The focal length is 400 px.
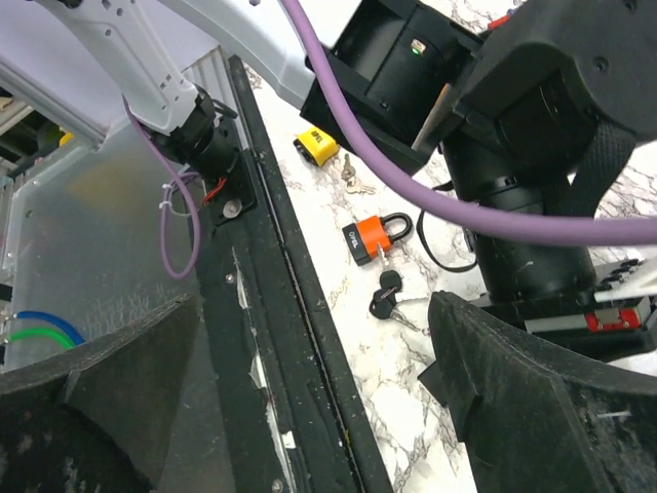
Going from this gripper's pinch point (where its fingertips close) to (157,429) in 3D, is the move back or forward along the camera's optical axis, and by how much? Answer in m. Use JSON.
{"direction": "back", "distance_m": 0.036}

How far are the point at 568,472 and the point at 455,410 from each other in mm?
55

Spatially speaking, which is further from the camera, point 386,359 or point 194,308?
point 386,359

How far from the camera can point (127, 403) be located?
9.7 cm

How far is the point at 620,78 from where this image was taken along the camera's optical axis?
0.13 meters

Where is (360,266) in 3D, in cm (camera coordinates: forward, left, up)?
(44.2, -3.2, -1.9)

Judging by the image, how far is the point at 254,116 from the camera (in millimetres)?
623

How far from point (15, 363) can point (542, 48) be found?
2.561 feet

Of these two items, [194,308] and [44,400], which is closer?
[44,400]

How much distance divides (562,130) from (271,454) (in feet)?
1.24

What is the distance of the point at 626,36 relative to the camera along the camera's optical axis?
135mm

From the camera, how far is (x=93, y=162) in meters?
0.76

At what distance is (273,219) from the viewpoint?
1.733ft

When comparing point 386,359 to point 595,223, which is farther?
point 386,359

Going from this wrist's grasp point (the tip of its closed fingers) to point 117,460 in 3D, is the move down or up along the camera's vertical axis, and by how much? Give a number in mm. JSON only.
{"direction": "down", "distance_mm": 30}

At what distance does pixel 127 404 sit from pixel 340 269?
35.9 cm

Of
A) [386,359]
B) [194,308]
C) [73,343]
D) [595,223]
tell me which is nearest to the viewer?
[595,223]

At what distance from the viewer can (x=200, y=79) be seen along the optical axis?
28.70 inches

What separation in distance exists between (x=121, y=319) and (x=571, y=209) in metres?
0.57

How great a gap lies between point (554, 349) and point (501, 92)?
4.49 inches

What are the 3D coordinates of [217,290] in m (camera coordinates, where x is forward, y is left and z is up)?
(0.509, 0.145, -0.051)

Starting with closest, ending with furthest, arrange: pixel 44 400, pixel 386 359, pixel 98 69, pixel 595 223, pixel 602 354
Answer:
pixel 44 400
pixel 595 223
pixel 602 354
pixel 386 359
pixel 98 69

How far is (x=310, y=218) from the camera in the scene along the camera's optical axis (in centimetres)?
49.7

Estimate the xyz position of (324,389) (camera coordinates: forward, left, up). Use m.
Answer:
(0.406, 0.007, -0.142)

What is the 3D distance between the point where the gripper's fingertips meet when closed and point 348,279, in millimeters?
294

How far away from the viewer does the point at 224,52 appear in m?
0.73

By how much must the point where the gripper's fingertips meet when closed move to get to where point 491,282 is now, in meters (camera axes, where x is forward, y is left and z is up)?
(0.073, -0.094, 0.001)
